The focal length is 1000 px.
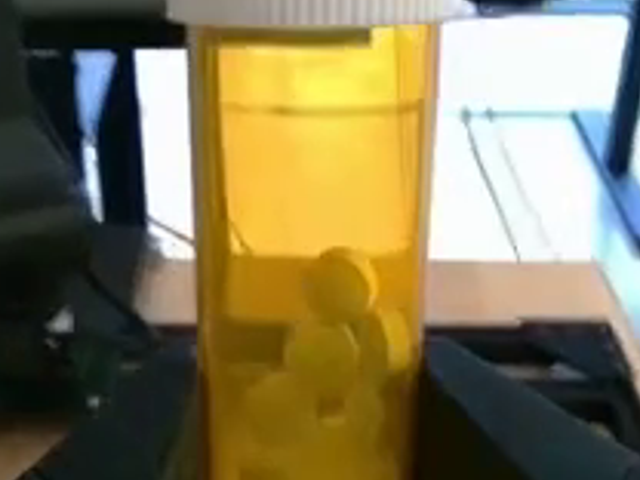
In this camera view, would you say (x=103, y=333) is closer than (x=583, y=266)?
Yes

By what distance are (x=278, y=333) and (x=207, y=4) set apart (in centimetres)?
3.0

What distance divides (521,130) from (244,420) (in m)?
2.985

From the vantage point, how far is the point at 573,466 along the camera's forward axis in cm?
7.7

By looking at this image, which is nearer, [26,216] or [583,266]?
[26,216]

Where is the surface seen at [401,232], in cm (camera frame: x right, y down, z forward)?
(0.7, -0.1, 9.1)

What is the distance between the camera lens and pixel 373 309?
9.1cm

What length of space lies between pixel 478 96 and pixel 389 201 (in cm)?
312.7

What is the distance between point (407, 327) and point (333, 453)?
0.014 m

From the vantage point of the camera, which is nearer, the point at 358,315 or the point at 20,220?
the point at 358,315

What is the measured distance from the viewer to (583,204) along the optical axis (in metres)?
2.625

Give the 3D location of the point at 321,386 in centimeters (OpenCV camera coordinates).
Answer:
(0.0, 1.3, 9.2)

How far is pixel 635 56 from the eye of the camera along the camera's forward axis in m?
2.614

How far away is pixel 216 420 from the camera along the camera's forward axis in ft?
0.314

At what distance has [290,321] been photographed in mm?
90

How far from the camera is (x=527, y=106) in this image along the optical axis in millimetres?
3108

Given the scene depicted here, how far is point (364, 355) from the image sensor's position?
92 mm

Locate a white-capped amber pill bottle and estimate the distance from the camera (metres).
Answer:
[312,256], 0.089 metres
